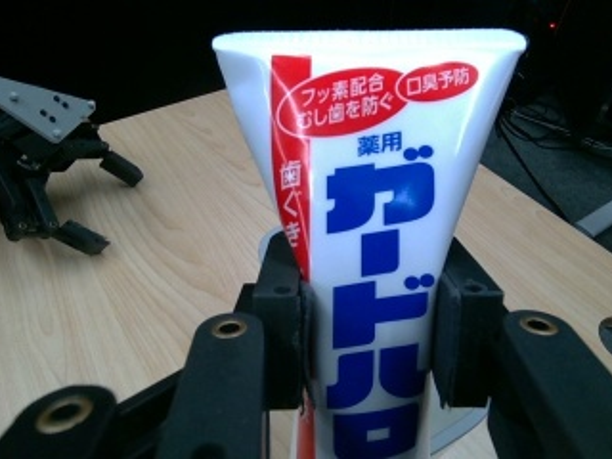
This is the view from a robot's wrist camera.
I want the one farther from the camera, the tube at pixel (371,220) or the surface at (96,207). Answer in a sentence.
The surface at (96,207) is further away.
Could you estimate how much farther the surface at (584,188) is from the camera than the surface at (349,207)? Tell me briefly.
Close to 1.422 m.
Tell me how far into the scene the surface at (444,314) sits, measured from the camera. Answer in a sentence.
It's 0.077 m away.
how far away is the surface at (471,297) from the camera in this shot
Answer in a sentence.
The camera is 0.071 m from the surface at (471,297).
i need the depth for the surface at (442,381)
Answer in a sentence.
I'd say 0.079 m.
